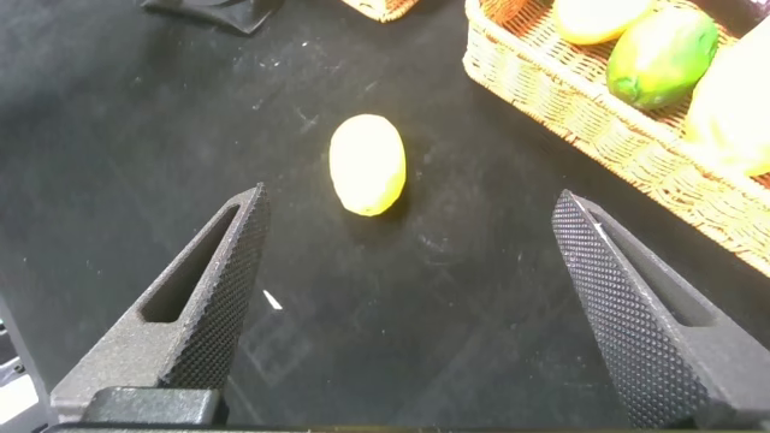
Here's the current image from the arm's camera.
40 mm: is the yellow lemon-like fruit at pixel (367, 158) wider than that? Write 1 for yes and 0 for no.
1
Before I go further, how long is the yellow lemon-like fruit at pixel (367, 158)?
8.4 cm
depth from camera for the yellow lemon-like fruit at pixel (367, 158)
30.1 cm
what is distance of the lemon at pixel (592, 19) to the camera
31.7 cm
